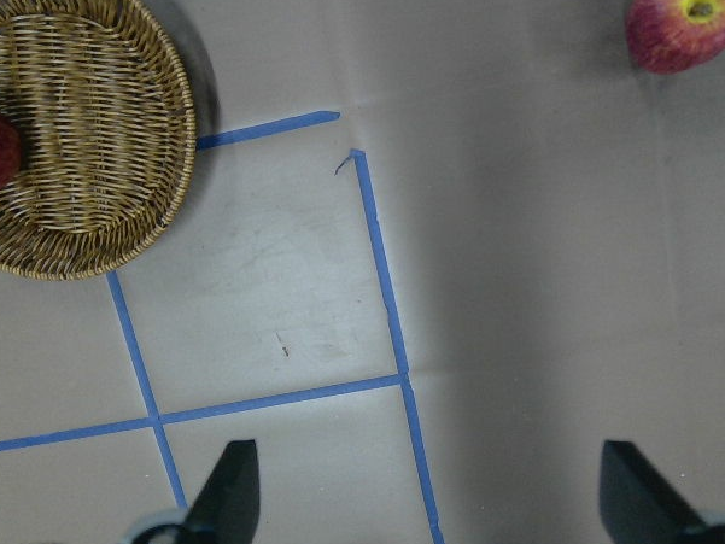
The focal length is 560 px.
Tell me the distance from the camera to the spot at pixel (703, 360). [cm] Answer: 47.8 cm
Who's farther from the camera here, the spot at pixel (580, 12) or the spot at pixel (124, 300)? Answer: the spot at pixel (124, 300)
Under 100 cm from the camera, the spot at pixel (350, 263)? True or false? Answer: true
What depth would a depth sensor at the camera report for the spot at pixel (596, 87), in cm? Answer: 43.8 cm
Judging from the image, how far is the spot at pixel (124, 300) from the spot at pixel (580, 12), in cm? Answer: 44.7 cm
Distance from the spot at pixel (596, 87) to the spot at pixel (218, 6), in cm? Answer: 30.4 cm
